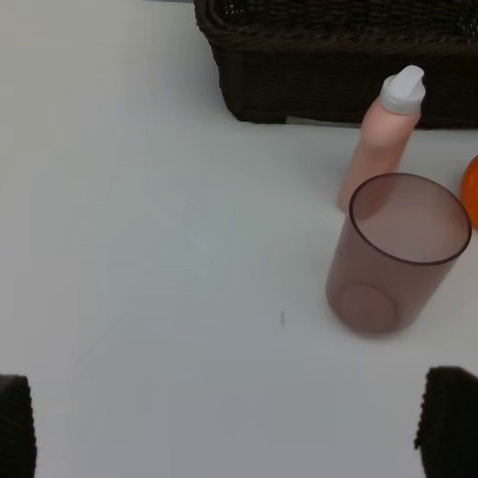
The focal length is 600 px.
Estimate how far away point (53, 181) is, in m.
0.477
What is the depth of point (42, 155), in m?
0.492
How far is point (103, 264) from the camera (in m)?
0.435
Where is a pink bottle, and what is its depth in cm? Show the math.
Position in the image: (381, 135)
Edge pixels: (361, 130), (405, 149)
Size in pixels = sqrt((405 - 361)^2 + (149 - 130)^2) = 48 px
Actual size: about 3.4 cm
Distance from the camera = focal length * actual size / size in pixels = 600 * 3.4 / 48 = 42.5 cm
